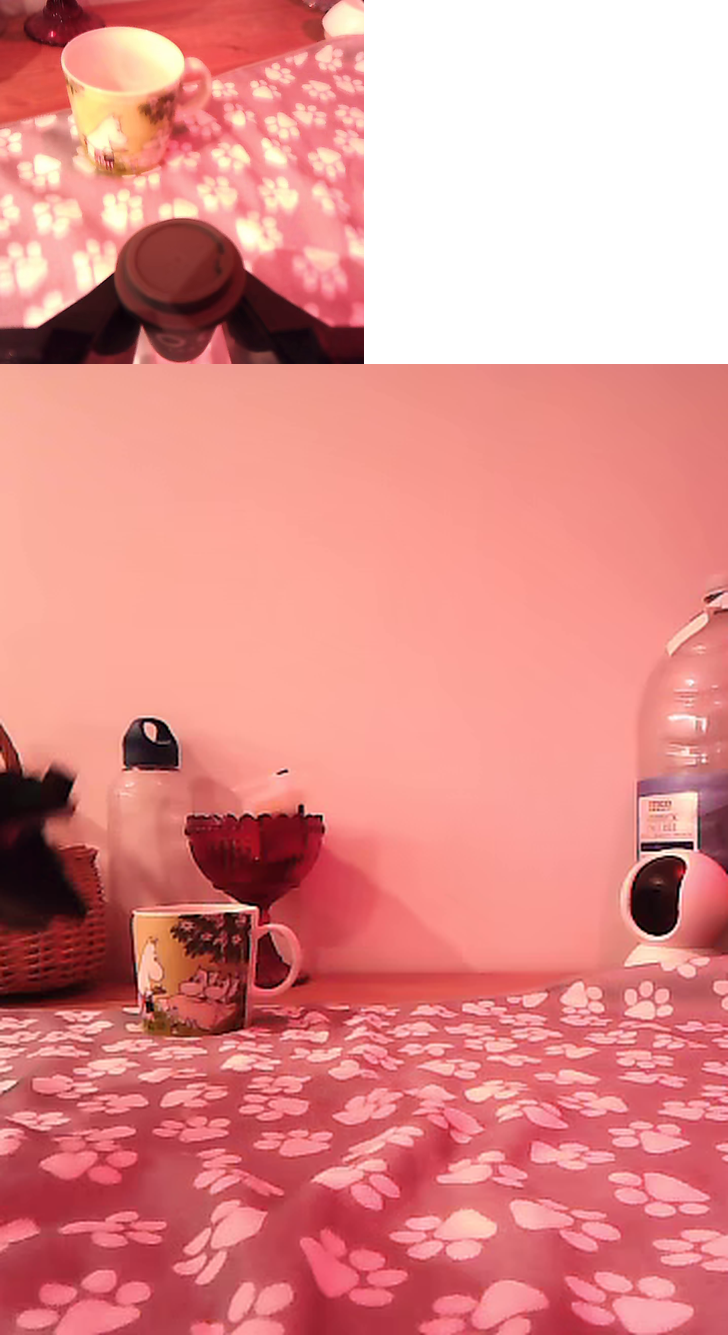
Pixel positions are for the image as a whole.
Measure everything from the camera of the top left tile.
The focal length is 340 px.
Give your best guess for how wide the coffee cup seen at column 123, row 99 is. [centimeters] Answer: 10.7 centimeters.
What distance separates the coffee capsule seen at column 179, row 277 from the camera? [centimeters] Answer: 8.5 centimeters.
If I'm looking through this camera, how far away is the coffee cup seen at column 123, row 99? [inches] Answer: 8.1 inches.
